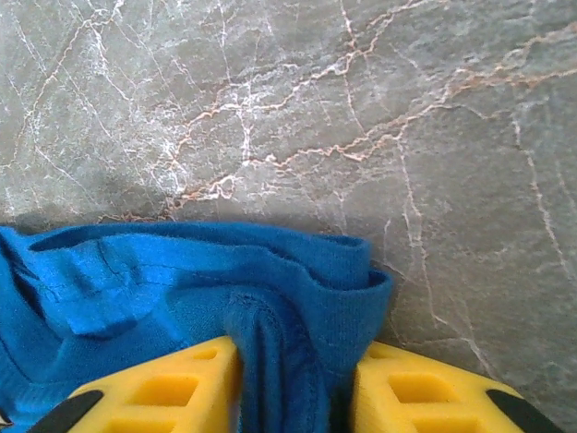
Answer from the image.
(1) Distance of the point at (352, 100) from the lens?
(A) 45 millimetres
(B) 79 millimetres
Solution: B
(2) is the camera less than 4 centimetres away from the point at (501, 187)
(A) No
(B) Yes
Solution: A
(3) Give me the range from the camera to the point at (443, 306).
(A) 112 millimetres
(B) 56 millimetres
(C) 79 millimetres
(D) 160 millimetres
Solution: C
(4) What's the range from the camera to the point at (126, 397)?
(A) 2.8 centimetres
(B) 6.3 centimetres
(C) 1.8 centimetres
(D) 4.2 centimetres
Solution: B
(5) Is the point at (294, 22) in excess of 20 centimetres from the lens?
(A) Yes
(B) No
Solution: B
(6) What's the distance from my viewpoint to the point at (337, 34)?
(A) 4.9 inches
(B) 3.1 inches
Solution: B
